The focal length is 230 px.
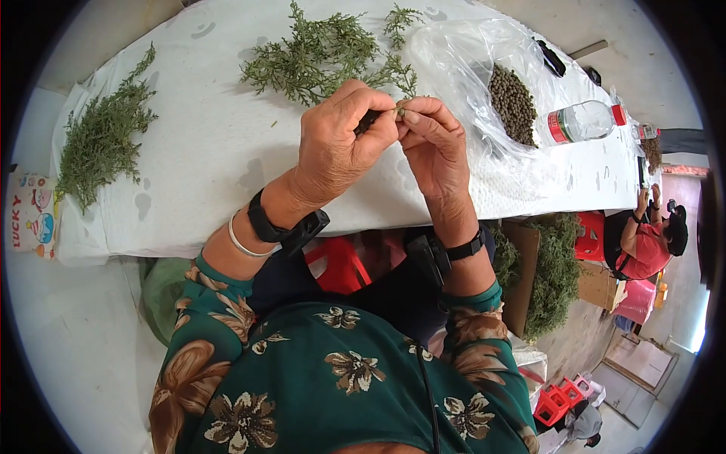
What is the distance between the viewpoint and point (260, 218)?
219 millimetres

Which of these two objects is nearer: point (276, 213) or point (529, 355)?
point (276, 213)

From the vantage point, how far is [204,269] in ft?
0.820

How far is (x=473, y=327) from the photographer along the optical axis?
285mm

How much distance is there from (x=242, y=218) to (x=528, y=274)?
2.842ft

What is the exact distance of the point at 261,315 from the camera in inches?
17.70

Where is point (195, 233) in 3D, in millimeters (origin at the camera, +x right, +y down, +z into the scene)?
(-253, 3, 289)

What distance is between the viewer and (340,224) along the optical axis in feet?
1.033

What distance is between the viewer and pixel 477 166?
329 millimetres

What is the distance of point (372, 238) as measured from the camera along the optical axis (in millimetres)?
1048

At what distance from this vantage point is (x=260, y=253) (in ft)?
0.826

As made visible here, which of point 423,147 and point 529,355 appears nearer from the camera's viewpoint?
point 423,147

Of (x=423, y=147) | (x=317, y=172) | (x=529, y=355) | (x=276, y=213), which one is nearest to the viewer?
(x=317, y=172)

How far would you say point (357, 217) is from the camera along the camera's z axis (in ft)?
1.037

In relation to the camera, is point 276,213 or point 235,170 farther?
point 235,170

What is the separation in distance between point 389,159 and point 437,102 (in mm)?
120

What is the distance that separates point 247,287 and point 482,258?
331 millimetres

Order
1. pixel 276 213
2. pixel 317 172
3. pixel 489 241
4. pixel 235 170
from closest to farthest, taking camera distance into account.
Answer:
pixel 317 172 → pixel 276 213 → pixel 235 170 → pixel 489 241

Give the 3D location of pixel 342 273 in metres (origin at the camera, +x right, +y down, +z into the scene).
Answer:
(-0.058, 0.126, 0.691)

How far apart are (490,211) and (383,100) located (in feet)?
0.896

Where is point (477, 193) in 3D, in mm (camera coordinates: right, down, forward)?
(185, -62, 335)

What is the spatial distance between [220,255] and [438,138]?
0.274 meters

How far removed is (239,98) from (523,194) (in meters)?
0.502
